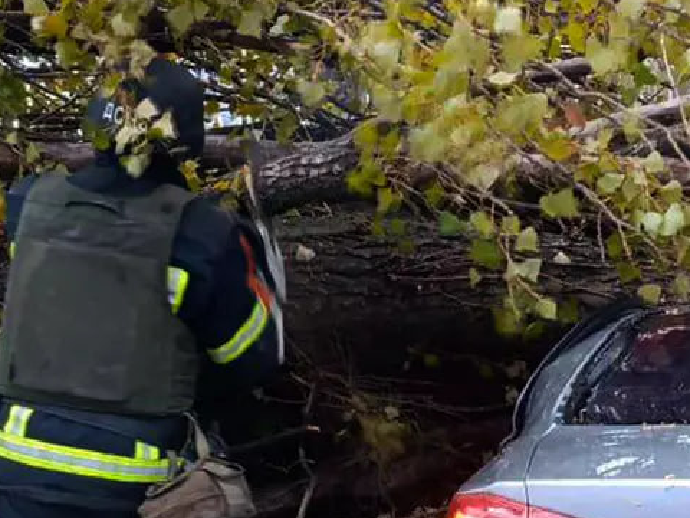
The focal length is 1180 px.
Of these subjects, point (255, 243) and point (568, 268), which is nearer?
point (255, 243)

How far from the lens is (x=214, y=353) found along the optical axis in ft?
9.90

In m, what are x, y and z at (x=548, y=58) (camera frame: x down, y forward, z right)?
(-0.49, 2.91, 0.50)

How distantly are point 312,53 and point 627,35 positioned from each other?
980 millimetres

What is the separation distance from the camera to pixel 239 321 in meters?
2.97

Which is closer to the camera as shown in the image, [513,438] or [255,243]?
[513,438]

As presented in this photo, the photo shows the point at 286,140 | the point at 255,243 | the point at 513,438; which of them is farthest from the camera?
the point at 286,140

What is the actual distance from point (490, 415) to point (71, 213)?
257 centimetres

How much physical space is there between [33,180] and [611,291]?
2098 mm

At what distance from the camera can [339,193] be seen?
154 inches

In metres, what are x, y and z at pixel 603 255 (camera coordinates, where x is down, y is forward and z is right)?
(-0.02, 3.99, 0.89)

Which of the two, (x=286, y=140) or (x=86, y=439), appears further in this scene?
(x=286, y=140)

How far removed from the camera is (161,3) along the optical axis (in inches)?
125

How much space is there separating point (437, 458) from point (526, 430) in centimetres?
250

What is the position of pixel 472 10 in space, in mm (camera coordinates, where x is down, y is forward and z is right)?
(-494, 2394, 258)

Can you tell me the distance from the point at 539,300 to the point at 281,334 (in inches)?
27.2

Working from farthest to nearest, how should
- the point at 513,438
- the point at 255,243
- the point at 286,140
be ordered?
the point at 286,140 > the point at 255,243 > the point at 513,438

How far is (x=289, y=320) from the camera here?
4356mm

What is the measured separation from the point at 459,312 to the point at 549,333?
1.84ft

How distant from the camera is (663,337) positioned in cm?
271

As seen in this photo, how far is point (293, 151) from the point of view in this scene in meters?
3.89

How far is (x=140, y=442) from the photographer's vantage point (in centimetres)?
293

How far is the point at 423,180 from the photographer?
10.6 ft
